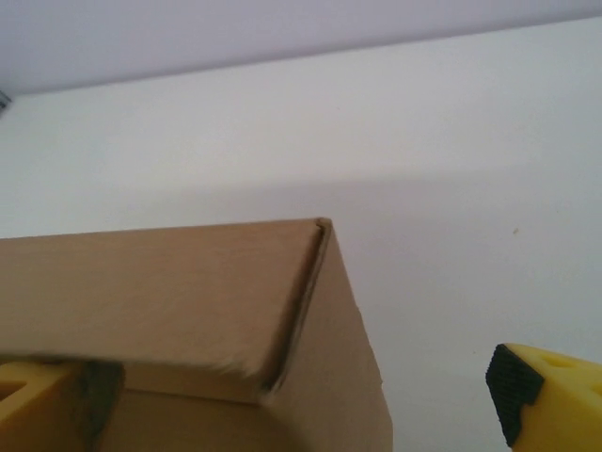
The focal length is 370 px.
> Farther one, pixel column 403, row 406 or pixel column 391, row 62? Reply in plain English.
Between pixel column 403, row 406 and pixel column 391, row 62, the one lying at greater depth is pixel column 391, row 62.
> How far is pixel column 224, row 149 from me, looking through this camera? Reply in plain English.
Looking through the camera, pixel column 224, row 149 is about 42.8 cm away.
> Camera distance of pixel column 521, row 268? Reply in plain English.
Pixel column 521, row 268 lies at roughly 26.9 cm from the camera.
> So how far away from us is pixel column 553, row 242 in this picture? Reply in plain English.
Looking through the camera, pixel column 553, row 242 is about 27.3 cm away.
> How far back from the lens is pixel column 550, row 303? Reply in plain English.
The camera sees pixel column 550, row 303 at a depth of 25.1 cm.
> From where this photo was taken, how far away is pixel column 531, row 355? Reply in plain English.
The distance between the camera and pixel column 531, row 355 comes out to 8.2 cm.
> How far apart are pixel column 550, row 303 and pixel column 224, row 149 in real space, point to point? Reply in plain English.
The Euclidean distance from pixel column 550, row 303 to pixel column 224, row 149 measures 34.7 cm.
